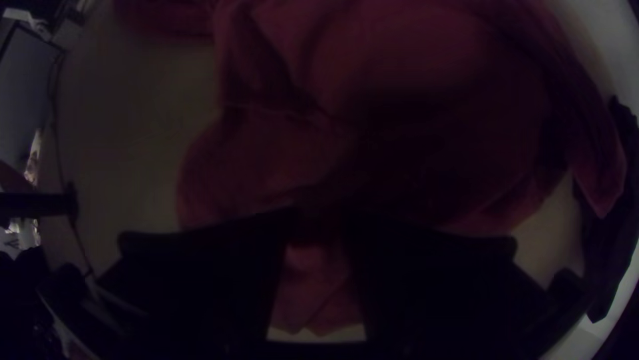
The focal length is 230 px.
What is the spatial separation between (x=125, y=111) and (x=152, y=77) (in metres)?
0.044

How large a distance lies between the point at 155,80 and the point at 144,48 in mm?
52

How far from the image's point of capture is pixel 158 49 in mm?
153

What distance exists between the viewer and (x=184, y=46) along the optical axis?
0.488 feet

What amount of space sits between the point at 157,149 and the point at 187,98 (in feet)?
0.151

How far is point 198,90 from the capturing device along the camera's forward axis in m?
0.143

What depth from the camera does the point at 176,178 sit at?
0.139 meters

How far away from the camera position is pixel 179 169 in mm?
139

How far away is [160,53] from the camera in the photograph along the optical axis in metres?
0.152

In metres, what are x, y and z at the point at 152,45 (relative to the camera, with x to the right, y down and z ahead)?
(-0.157, -0.101, 0.154)

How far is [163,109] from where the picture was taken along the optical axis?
0.476 feet

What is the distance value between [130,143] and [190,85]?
0.264ft

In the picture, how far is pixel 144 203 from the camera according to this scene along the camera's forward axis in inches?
5.52

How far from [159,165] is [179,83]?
64mm

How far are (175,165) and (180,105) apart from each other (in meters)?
0.044

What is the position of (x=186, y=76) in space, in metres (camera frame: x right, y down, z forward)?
(-0.102, -0.058, 0.145)

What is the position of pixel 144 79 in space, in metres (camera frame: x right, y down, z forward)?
(-0.157, -0.066, 0.151)

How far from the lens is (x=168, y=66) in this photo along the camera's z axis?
14.9 centimetres
